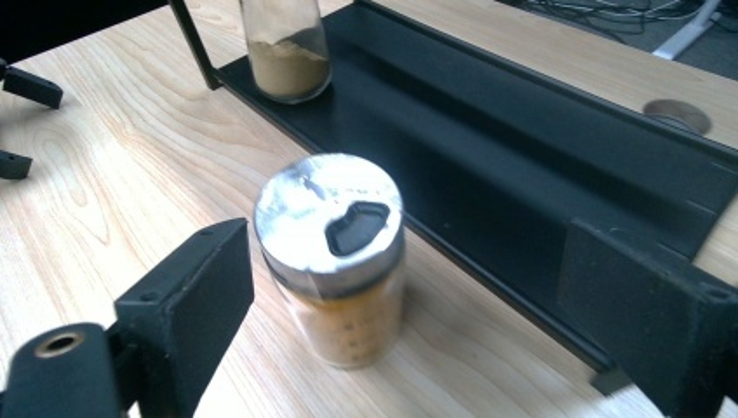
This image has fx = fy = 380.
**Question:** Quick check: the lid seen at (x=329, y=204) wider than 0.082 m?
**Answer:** no

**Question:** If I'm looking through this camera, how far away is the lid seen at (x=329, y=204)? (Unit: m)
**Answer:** About 0.139 m from the camera.

